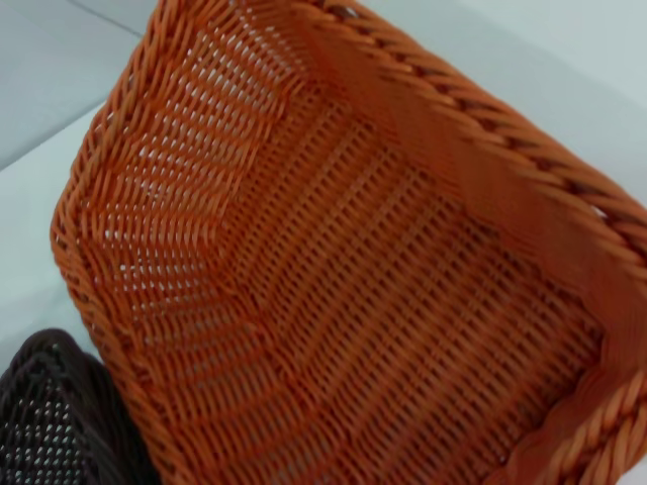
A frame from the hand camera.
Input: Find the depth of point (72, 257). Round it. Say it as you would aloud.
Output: thirteen inches
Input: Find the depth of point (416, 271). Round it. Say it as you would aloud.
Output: twelve inches
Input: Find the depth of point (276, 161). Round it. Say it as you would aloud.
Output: fourteen inches
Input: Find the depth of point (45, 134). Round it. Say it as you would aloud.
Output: twenty-one inches
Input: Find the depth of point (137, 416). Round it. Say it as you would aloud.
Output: eleven inches
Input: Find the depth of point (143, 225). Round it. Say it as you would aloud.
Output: fifteen inches
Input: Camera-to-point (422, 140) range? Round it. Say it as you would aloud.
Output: eleven inches
